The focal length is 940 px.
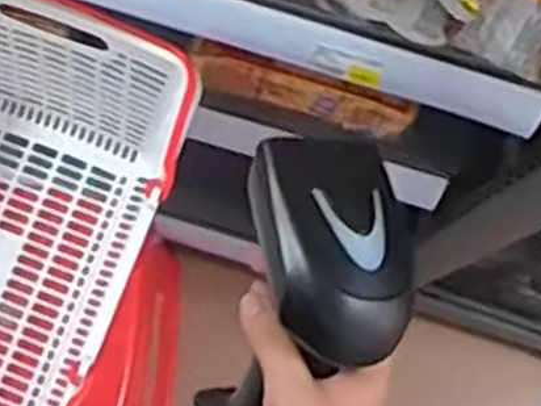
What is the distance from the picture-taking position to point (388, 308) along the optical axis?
0.41 metres

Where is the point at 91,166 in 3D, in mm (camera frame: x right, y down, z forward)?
(-197, -40, 1020)

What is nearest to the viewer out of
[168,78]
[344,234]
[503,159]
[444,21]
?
[344,234]

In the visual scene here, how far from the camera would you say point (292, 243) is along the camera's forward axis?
0.41m

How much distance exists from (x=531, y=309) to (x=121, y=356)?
645 millimetres

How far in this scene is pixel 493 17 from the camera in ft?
2.34

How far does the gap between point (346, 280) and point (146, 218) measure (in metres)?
0.40

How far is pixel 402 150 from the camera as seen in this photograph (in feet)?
3.31

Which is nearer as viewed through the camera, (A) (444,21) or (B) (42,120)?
(A) (444,21)

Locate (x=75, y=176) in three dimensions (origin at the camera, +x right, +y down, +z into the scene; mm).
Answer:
(-214, -29, 1018)

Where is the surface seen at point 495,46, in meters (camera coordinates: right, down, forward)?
(0.166, -0.117, 0.725)

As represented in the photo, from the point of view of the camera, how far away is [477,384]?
1.71 metres

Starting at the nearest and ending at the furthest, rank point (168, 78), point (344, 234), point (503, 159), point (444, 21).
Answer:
point (344, 234) < point (444, 21) < point (168, 78) < point (503, 159)

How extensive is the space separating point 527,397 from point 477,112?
106.2 cm

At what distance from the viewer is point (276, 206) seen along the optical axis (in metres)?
0.41

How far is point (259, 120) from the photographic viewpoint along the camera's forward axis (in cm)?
97.8

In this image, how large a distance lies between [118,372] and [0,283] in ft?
0.52

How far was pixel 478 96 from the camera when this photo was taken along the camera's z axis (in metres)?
0.78

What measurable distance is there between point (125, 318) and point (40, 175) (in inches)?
7.22

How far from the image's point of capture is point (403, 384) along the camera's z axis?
1.70m

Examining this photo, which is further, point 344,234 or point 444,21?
point 444,21

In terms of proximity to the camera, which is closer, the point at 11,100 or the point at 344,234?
the point at 344,234

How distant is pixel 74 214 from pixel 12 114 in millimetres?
135
